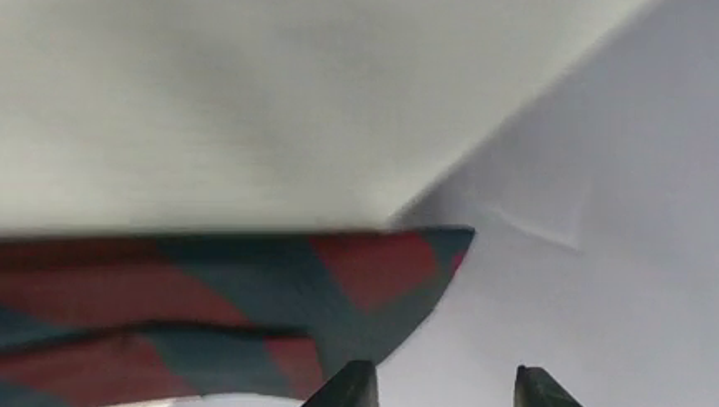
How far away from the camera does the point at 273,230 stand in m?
0.132

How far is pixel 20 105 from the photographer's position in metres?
0.077

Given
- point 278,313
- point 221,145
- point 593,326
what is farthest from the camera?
point 593,326

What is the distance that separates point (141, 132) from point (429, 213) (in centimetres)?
10.0

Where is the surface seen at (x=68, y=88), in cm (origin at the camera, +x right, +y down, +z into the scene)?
(-2.9, -1.1, 7.8)

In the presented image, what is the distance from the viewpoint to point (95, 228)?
0.351 feet

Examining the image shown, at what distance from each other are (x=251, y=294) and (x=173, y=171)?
0.134 ft

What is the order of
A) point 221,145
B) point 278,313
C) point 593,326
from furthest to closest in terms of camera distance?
1. point 593,326
2. point 278,313
3. point 221,145

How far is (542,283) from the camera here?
17.0cm

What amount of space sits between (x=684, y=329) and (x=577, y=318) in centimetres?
2.6

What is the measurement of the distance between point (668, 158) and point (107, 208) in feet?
0.350

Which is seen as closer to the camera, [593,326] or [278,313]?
[278,313]

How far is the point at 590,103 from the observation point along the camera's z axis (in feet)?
0.492

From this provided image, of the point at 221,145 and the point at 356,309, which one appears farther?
the point at 356,309

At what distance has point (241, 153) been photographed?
0.335 ft

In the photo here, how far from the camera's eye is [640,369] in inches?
6.20

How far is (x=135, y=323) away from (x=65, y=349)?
0.011 meters

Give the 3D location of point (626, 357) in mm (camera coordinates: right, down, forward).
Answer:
(62, 36, 159)

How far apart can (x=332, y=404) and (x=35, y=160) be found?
0.166ft

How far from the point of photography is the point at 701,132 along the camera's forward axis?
0.139m

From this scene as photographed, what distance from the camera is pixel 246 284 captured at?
0.132m

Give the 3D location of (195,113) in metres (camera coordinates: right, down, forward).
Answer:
(-0.019, -0.010, 0.089)
